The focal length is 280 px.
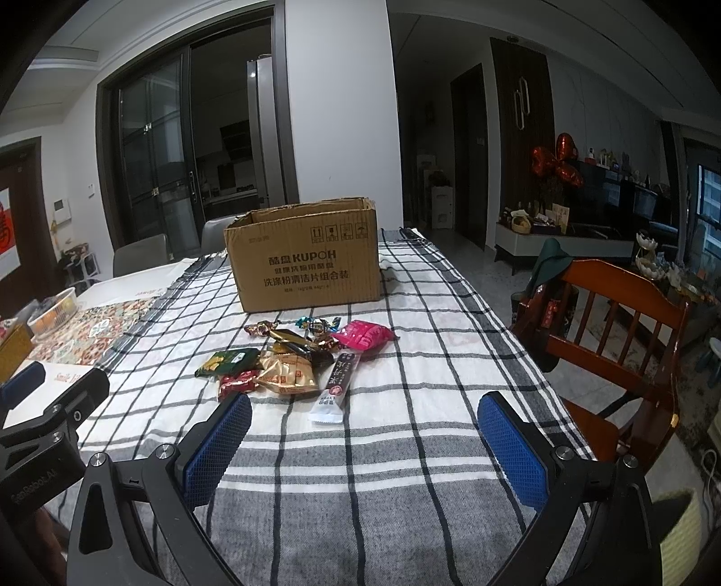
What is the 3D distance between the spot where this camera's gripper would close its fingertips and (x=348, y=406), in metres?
0.156

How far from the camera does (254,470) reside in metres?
0.204

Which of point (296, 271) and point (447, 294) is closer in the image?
point (296, 271)

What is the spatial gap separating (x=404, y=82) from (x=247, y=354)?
13.460 feet

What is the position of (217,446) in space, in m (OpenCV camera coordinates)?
(-0.049, 0.045, 0.074)

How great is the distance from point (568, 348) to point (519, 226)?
1.958 meters

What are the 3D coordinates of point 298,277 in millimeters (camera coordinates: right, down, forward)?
(-104, -51, 422)

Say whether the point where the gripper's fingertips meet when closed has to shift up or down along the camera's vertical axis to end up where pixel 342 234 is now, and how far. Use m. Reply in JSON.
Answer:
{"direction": "up", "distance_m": 0.147}

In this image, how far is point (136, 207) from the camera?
57.29 inches

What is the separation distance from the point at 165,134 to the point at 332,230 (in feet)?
6.235

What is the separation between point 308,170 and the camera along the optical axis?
1.416 metres

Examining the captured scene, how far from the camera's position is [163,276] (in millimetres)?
721

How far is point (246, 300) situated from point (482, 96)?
3.046 metres

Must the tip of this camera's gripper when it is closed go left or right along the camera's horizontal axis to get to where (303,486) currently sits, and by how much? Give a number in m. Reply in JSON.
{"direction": "left", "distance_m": 0.052}

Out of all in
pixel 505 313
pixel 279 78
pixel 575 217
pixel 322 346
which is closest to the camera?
pixel 322 346

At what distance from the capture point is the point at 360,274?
1.405 ft

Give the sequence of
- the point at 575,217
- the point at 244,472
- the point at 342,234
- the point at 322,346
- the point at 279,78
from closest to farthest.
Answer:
the point at 244,472 < the point at 322,346 < the point at 342,234 < the point at 279,78 < the point at 575,217

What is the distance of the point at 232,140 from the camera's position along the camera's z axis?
295.0 cm

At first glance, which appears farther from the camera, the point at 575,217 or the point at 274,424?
the point at 575,217

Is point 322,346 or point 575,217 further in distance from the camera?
point 575,217

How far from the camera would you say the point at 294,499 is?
0.183 meters

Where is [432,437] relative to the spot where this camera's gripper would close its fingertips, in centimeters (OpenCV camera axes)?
(6.1, 7.9, 10.0)

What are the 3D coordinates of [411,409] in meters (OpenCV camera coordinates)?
(0.047, 0.098, 0.261)

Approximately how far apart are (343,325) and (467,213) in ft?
10.902

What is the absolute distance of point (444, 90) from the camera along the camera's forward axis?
2.751 m

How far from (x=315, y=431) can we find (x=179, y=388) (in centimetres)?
20.4

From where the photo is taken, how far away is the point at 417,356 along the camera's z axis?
0.332 m
